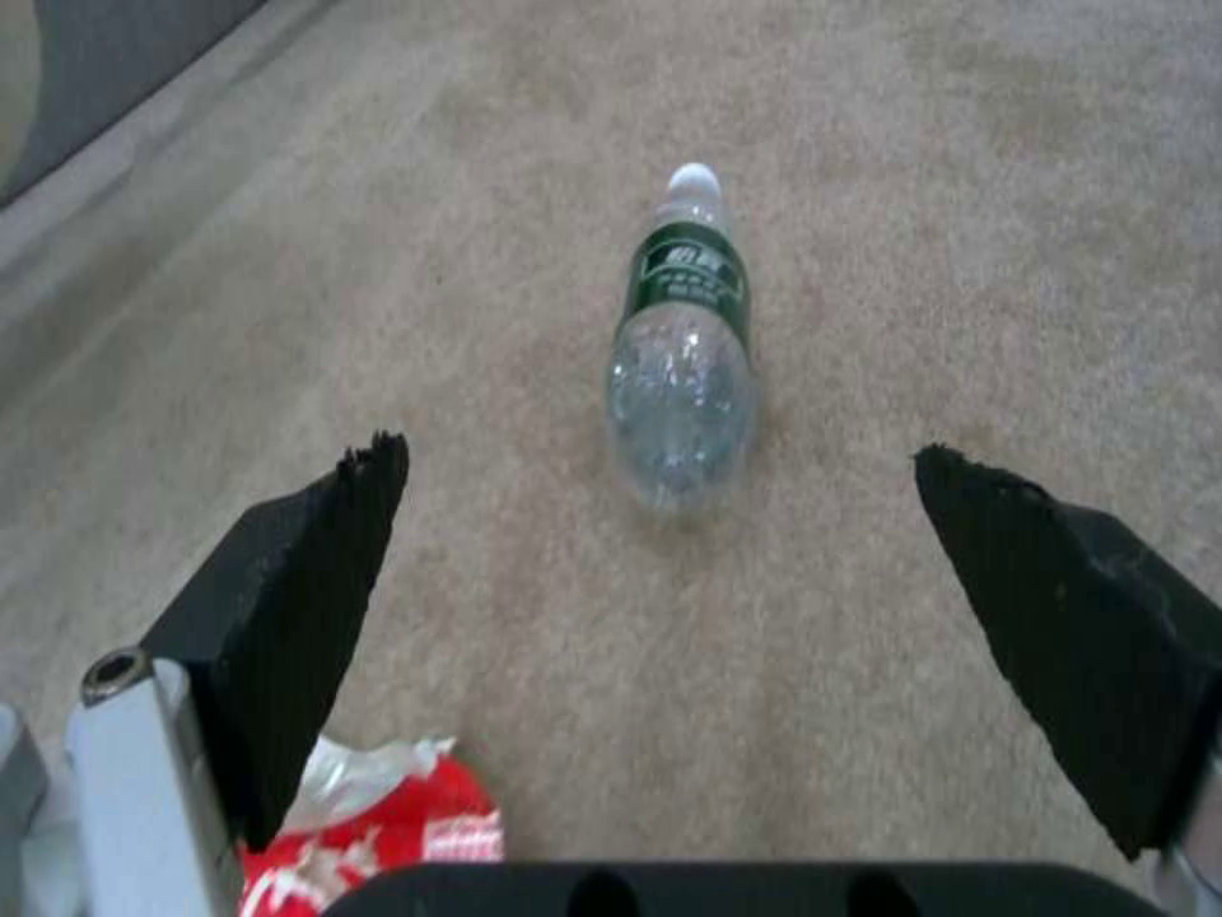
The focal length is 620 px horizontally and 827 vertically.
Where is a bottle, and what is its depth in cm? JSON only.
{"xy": [682, 358], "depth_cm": 21.4}
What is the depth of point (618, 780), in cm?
21.2
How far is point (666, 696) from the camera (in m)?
0.224
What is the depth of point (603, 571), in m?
0.259
